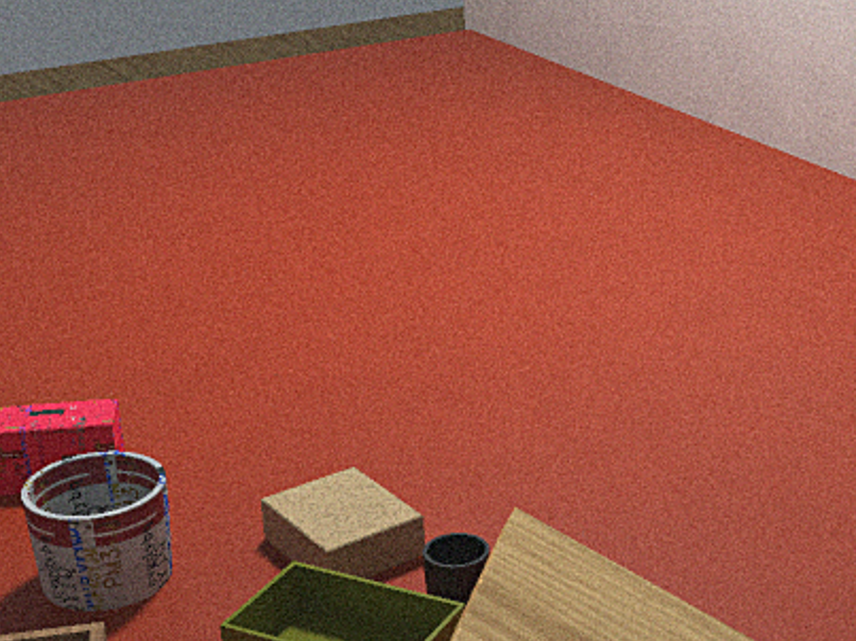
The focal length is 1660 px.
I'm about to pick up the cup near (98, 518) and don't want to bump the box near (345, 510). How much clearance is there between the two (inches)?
1.9 inches.
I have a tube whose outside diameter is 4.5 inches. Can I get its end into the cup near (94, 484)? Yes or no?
No.
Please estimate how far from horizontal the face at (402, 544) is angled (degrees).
90°.
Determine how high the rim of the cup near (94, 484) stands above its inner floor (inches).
2.0 inches.
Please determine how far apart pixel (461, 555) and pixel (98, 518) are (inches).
6.9 inches.
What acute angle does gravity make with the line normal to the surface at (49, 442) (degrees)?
90°.
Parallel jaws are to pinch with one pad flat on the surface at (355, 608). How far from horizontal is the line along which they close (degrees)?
0°.
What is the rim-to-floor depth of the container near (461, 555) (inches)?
1.0 inches.
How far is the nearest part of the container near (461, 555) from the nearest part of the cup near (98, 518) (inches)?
5.1 inches.
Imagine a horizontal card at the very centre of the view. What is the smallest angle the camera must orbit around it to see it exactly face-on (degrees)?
67°.
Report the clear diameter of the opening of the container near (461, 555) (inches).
1.1 inches.
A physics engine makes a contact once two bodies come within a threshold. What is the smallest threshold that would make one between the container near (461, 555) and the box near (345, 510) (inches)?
1.1 inches.
